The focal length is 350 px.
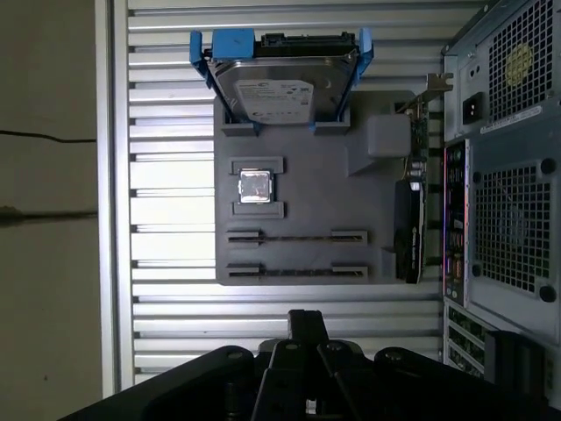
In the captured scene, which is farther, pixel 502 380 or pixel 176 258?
pixel 176 258

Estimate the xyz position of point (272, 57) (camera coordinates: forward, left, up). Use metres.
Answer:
(0.222, 0.006, 0.101)

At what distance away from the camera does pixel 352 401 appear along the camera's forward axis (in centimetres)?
8.0

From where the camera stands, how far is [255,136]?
368mm

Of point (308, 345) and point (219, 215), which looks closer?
point (308, 345)

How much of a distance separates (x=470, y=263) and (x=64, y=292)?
1.277m

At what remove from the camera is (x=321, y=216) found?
0.369 m

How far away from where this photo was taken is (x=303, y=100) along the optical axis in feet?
0.954

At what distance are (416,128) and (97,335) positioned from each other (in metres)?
1.244

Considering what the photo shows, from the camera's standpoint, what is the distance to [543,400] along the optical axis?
220 mm

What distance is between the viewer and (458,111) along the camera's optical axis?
35.4cm

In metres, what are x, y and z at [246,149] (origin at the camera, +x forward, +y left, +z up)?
(0.370, 0.036, 0.069)

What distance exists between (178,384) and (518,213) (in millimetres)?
258

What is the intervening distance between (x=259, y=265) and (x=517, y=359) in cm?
23.0

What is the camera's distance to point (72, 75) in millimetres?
1172

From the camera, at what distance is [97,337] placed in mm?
1174

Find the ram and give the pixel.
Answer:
(298, 238)

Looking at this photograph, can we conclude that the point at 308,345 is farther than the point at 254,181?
No
